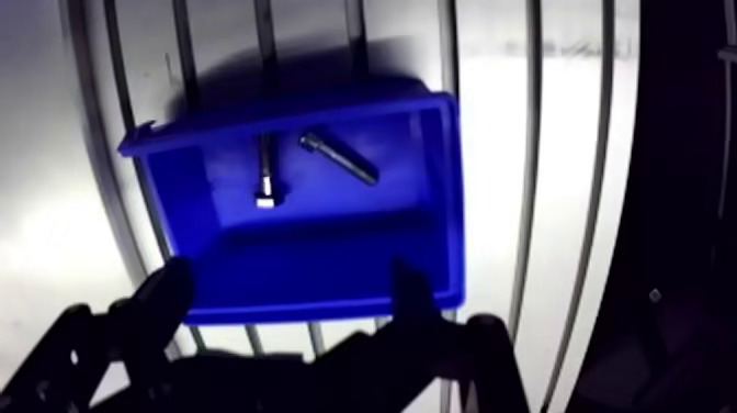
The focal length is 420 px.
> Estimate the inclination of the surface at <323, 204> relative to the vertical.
88 degrees.
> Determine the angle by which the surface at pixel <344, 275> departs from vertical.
6 degrees.
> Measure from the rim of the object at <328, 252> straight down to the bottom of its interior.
2.7in.
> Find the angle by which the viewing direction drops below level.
66 degrees.
